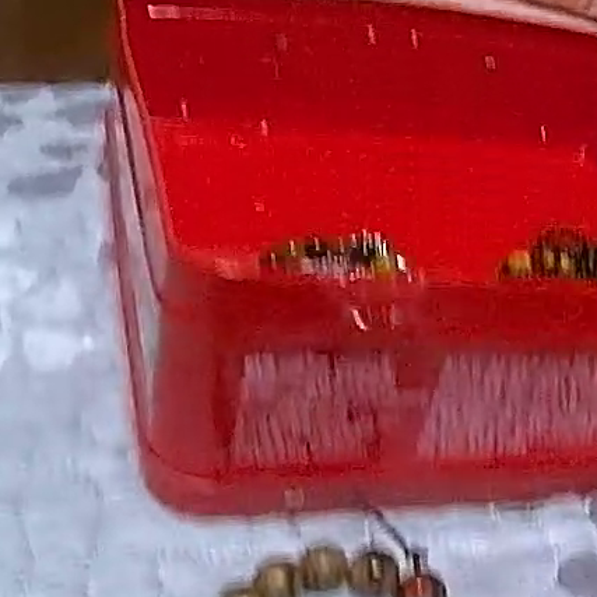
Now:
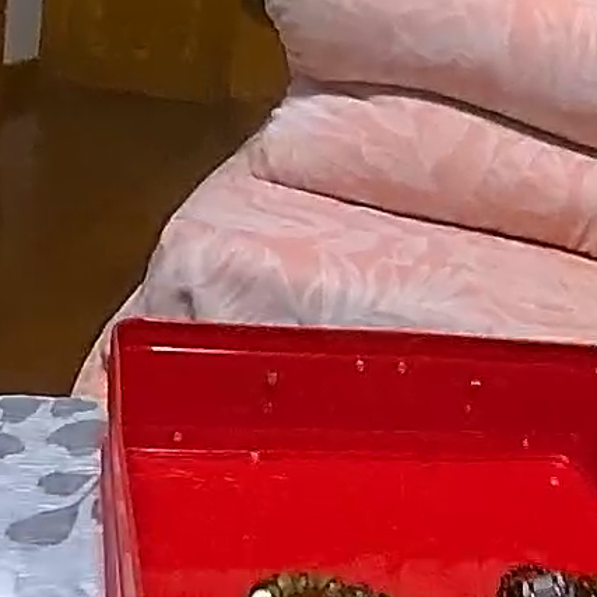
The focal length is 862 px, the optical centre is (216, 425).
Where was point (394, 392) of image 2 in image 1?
[407, 65]
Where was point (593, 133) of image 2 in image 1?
out of view
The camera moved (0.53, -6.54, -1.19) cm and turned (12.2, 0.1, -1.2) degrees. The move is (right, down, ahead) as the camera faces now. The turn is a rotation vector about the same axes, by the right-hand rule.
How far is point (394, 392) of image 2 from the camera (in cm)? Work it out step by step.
Match in image 1: (407, 65)
Lens distortion: too large to triangulate
Depth ~ 39.4 cm
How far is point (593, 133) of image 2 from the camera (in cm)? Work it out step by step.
Match in image 1: out of view, so can't triangulate
Depth ~ 85.4 cm
